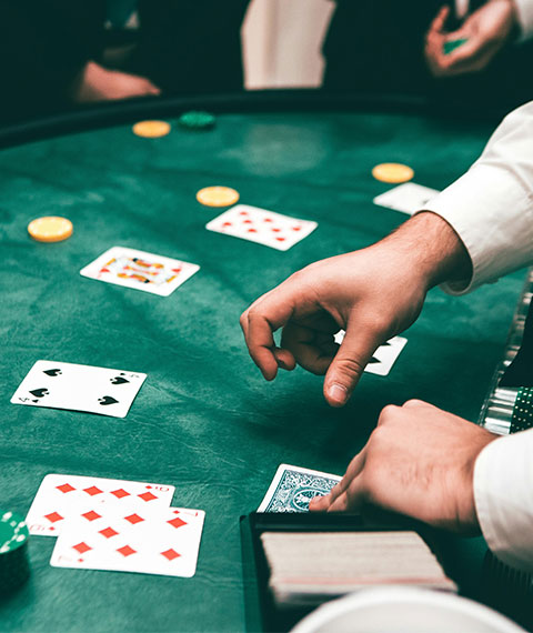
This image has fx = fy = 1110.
Sanity check: how long is the yellow casino chip at (50, 229) really, in mm?
Answer: 40 mm
The length of the stack of playing card at (348, 564) is what, in mm?
Answer: 84 mm
What's the depth to the stack of playing card at (348, 564), in mm?
Answer: 557 mm
Can you estimate how long the playing card at (132, 542) is, in mm?
Answer: 85 mm
Tell me the distance from the camera to the playing card at (132, 542). I need it in mm.
Answer: 655 mm
